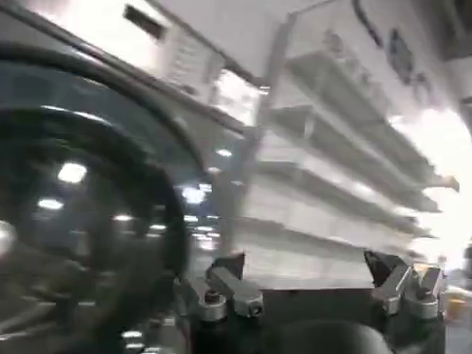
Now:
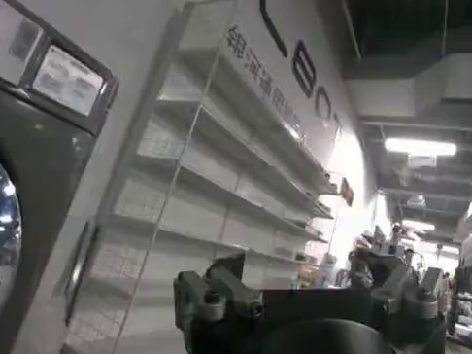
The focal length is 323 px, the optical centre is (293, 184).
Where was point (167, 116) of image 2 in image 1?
[281, 122]
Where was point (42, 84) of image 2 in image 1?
[221, 103]
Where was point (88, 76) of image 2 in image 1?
[250, 91]
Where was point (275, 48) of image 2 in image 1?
[370, 41]
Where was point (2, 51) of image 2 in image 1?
[197, 80]
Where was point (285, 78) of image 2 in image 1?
[381, 70]
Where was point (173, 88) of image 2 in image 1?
[284, 97]
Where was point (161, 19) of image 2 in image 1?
[269, 34]
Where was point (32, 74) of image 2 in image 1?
[215, 96]
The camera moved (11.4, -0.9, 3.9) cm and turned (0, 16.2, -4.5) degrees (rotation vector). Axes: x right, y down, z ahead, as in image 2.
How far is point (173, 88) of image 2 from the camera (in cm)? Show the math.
Match in image 1: (284, 97)
Lens distortion: small
Corrected for the turn = (284, 97) rotated by (0, -16.2, 4.5) degrees = (197, 89)
Disparity in x = 197 - 173 = 24 px
Pixels from centre = 197 - 293 = -96 px
Depth = (focal length × move right - pixels from centre × move ahead) / disparity = (323 × 11.4 - (-96) × 3.9) / 24 = (3682.2 - (-374.4)) / 24 = 4056.6 / 24 = 169.0 cm
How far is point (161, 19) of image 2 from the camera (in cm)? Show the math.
Match in image 1: (269, 34)
Lens distortion: small
Corrected for the turn = (269, 34) rotated by (0, -16.2, 4.5) degrees = (186, 20)
Disparity in x = 186 - 161 = 25 px
Pixels from centre = 186 - 293 = -107 px
Depth = (focal length × move right - pixels from centre × move ahead) / disparity = (323 × 11.4 - (-107) × 3.9) / 25 = (3682.2 - (-417.3)) / 25 = 4099.5 / 25 = 164.0 cm
